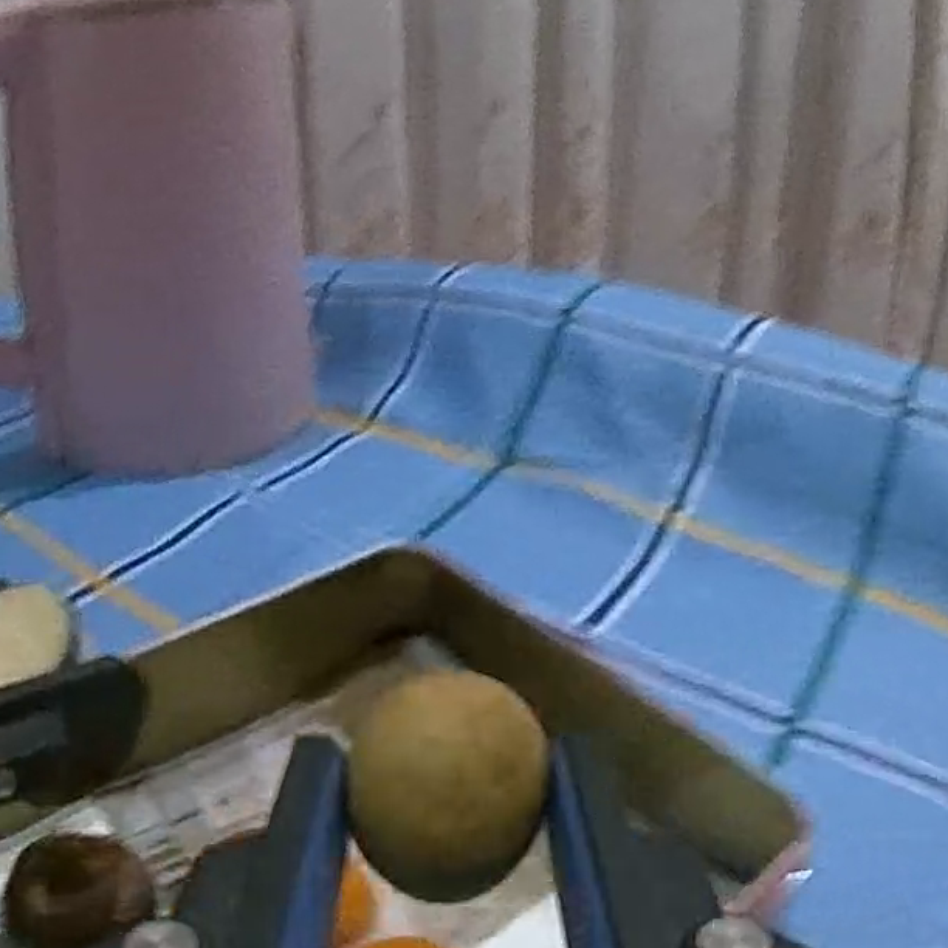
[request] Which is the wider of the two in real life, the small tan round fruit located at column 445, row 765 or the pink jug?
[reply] The pink jug.
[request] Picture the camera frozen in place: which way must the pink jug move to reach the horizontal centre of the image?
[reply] Right.
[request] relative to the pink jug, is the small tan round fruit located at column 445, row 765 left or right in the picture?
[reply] Right.
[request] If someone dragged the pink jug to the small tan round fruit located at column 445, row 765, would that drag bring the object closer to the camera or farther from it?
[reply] Closer.
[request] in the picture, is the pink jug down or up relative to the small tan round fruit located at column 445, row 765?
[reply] Up.
